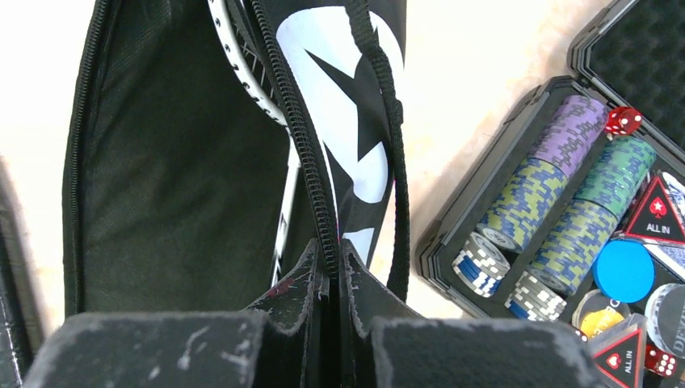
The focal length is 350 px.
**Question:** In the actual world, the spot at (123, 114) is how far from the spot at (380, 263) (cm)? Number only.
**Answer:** 24

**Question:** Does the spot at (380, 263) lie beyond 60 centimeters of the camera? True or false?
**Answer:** False

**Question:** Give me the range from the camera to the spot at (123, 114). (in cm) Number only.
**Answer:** 26

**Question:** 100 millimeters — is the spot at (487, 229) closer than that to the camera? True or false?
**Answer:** False

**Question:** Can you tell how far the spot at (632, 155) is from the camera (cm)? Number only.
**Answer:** 27

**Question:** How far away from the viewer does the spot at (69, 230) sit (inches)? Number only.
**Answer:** 10

